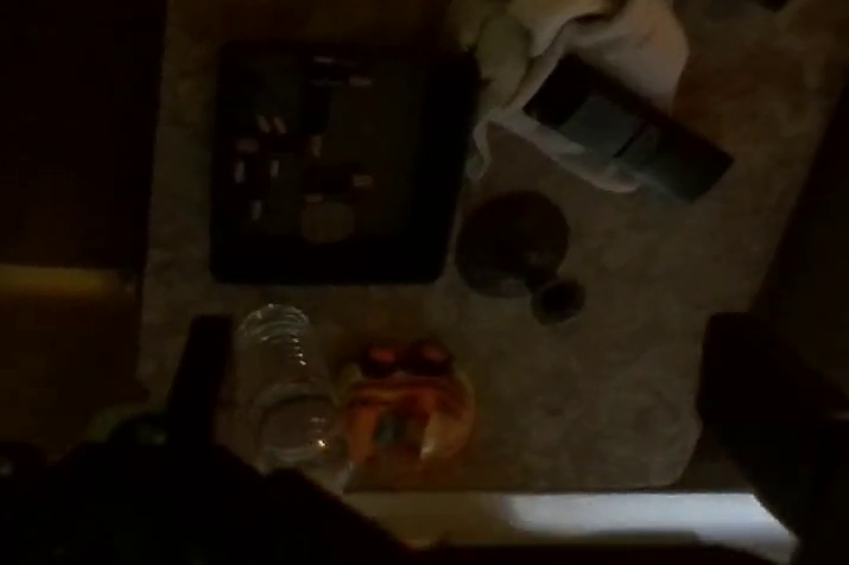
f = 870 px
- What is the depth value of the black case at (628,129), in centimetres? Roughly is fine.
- 62 centimetres
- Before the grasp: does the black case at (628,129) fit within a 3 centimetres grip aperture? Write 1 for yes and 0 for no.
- 0
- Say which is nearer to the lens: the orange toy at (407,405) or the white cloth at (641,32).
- the white cloth
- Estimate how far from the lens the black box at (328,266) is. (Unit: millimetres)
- 638 millimetres
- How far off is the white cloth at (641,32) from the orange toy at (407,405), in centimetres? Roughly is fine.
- 34 centimetres
